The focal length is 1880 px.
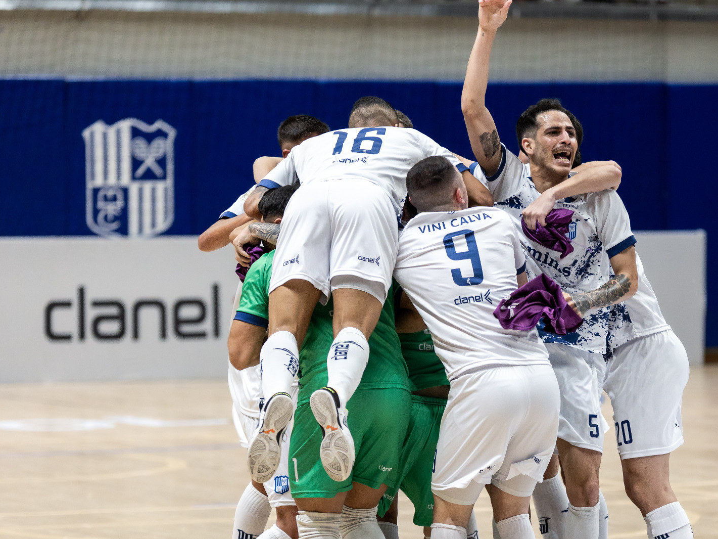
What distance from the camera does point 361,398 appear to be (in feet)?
25.8

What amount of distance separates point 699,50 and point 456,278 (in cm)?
2348

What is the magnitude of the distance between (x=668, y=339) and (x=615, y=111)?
19.4 metres

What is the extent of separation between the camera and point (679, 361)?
9.41m

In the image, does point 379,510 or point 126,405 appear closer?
point 379,510

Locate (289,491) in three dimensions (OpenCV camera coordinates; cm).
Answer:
(-31, 101, 850)

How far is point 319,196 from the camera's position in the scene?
8422mm

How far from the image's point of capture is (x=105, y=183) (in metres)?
26.2

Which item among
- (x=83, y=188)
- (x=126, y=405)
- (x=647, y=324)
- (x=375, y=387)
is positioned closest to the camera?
(x=375, y=387)

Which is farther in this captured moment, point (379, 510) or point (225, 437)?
point (225, 437)

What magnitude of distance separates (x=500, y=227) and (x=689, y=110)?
2122cm

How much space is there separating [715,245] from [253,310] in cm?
2125

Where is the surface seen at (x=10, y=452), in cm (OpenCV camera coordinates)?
(-313, 164, 1684)

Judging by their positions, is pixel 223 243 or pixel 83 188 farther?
pixel 83 188

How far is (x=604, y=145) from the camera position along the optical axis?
28.5m

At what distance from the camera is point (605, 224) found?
9067 mm

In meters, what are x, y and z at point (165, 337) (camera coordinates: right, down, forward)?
(-2.53, 0.89, 24.62)

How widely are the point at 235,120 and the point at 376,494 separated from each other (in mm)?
19387

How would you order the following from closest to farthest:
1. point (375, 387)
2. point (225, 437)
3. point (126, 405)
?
point (375, 387) < point (225, 437) < point (126, 405)

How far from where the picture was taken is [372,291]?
26.4 feet

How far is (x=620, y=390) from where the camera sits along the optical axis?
9.46m

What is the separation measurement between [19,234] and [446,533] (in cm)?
1924

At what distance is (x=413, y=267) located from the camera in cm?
822
